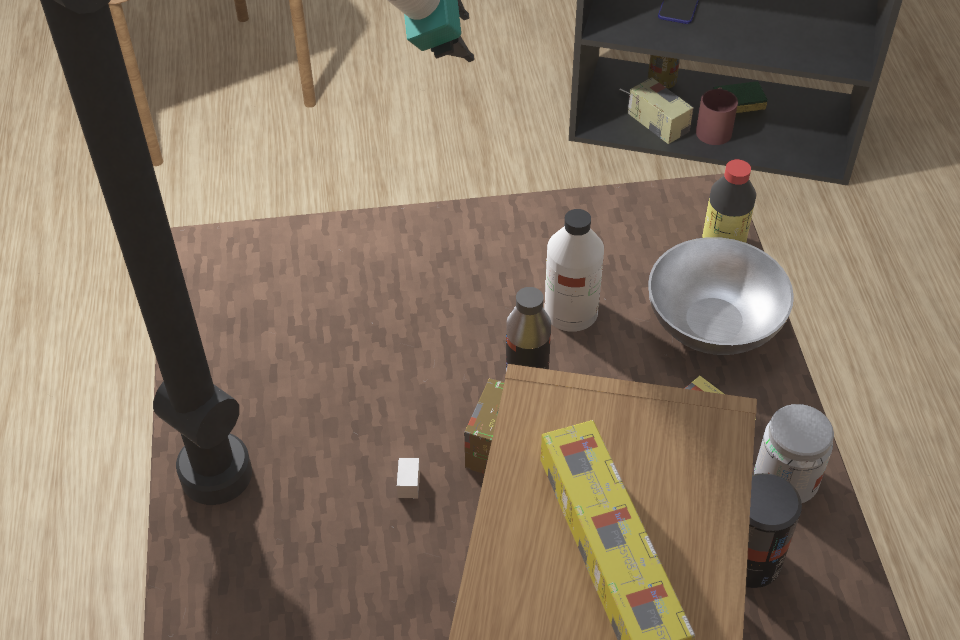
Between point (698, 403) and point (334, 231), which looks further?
point (334, 231)

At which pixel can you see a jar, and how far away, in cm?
(797, 448), 131.5 cm

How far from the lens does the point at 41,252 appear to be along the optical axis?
8.767 feet

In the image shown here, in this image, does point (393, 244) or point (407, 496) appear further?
point (393, 244)

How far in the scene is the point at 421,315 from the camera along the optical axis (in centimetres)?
156.3

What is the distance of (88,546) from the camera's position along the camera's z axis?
221.8 centimetres

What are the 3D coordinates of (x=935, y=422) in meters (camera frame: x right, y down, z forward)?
(0.848, 0.191, 2.374)

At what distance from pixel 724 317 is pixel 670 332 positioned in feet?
0.33

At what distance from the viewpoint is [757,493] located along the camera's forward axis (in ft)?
4.11

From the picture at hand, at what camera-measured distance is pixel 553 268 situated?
147.7cm

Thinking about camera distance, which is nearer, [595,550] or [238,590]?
[595,550]

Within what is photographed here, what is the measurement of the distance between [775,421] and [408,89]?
1.85m

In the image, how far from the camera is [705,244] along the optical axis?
1567 millimetres

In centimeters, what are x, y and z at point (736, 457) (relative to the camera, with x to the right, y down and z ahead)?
(21.1, 11.3, 104.7)

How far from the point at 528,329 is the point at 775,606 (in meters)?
0.39

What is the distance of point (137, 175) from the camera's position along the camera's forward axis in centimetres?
104.2

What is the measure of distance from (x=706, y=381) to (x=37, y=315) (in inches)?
62.61

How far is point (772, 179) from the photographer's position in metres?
2.80

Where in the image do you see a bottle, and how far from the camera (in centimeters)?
[528, 331], 140.0 centimeters
